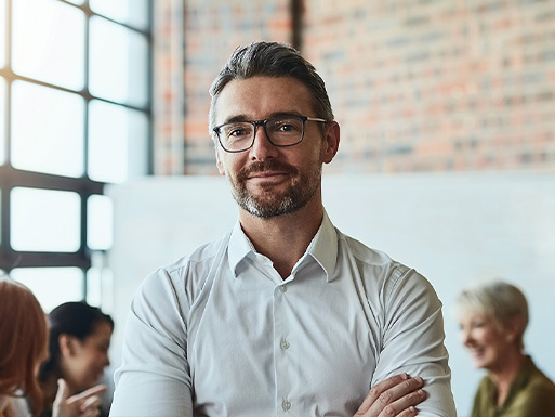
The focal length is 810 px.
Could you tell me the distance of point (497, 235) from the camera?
3480mm

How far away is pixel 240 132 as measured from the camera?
5.88ft

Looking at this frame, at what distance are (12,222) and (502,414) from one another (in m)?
2.45

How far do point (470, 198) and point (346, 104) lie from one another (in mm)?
1298

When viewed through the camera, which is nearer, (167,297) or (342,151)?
(167,297)

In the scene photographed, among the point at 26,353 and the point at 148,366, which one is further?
the point at 26,353

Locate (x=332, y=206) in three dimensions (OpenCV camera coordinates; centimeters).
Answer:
(25, -1, 372)

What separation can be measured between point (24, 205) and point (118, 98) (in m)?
1.00

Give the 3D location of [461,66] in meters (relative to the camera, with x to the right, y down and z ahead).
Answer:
(0.98, -0.75, 4.35)

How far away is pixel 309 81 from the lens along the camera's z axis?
183 centimetres

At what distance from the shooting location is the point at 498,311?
11.2 ft

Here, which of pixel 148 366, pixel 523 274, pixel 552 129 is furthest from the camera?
pixel 552 129

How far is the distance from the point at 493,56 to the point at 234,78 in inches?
109

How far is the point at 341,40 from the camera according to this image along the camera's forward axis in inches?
184

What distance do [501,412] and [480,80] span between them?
1844 mm

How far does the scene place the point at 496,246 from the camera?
3482mm

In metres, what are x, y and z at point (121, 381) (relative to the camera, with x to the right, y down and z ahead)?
(-0.33, 0.37, 1.72)

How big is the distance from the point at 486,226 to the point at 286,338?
6.36 feet

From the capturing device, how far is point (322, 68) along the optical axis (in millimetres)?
4716

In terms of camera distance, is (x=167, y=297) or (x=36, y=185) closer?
(x=167, y=297)

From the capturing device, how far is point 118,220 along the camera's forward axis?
4.05 m

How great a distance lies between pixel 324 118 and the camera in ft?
6.06

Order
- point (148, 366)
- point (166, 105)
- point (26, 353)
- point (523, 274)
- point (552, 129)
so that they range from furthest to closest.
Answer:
point (166, 105), point (552, 129), point (523, 274), point (26, 353), point (148, 366)
